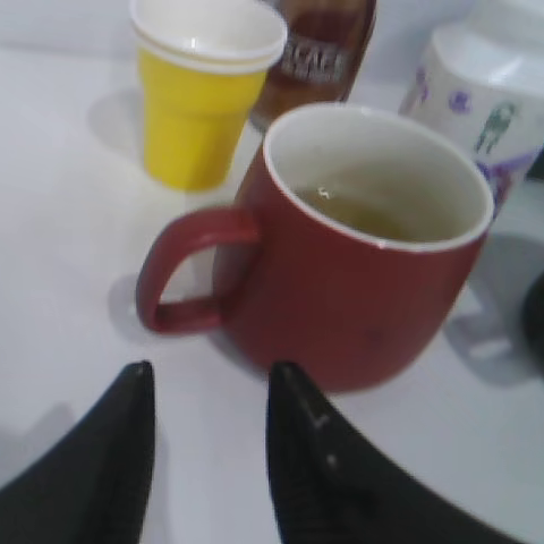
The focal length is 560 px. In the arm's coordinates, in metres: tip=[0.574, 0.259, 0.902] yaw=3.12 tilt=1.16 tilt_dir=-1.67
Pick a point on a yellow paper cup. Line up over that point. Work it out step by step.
Yellow paper cup: pixel (206, 53)
Spot straight below the gripper: (165, 539)
Error right in the picture: about -0.001 m
Error up in the picture: about 0.159 m
Picture right, in the arm's axes = (cos(yaw), sin(yaw)) = (cos(3.12), sin(3.12)) = (-1.000, 0.022)
Picture up, in the arm's axes = (-sin(yaw), cos(yaw)) = (-0.022, -1.000)
Move = error right * picture right + error up * picture up = -0.001 * (-1.000, 0.022) + 0.159 * (-0.022, -1.000) = (-0.002, -0.159) m
Goal = tip + move = (0.574, 0.259) + (-0.002, -0.159) = (0.572, 0.100) m
Length of the move = sqrt((-0.002)^2 + (-0.159)^2) = 0.159 m
Already lined up (within 0.02 m)? 0.159 >= 0.02, so no
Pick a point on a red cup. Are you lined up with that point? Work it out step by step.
Red cup: pixel (313, 291)
Spot straight below the gripper: (165, 539)
Error right in the picture: about 0.035 m
Error up in the picture: about 0.054 m
Picture right, in the arm's axes = (cos(yaw), sin(yaw)) = (cos(3.12), sin(3.12)) = (-1.000, 0.022)
Picture up, in the arm's axes = (-sin(yaw), cos(yaw)) = (-0.022, -1.000)
Move = error right * picture right + error up * picture up = 0.035 * (-1.000, 0.022) + 0.054 * (-0.022, -1.000) = (-0.036, -0.053) m
Goal = tip + move = (0.574, 0.259) + (-0.036, -0.053) = (0.538, 0.206) m
Length of the move = sqrt((-0.036)^2 + (-0.053)^2) = 0.064 m
Lined up (within 0.02 m)? 0.064 >= 0.02, so no
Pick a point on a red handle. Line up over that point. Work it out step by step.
Red handle: pixel (204, 229)
Spot straight below the gripper: (165, 539)
Error right in the picture: about 0.000 m
Error up in the picture: about 0.073 m
Picture right, in the arm's axes = (cos(yaw), sin(yaw)) = (cos(3.12), sin(3.12)) = (-1.000, 0.022)
Picture up, in the arm's axes = (-sin(yaw), cos(yaw)) = (-0.022, -1.000)
Move = error right * picture right + error up * picture up = 0.000 * (-1.000, 0.022) + 0.073 * (-0.022, -1.000) = (-0.002, -0.073) m
Goal = tip + move = (0.574, 0.259) + (-0.002, -0.073) = (0.572, 0.186) m
Length of the move = sqrt((-0.002)^2 + (-0.073)^2) = 0.073 m
Already lined up (within 0.02 m)? 0.073 >= 0.02, so no
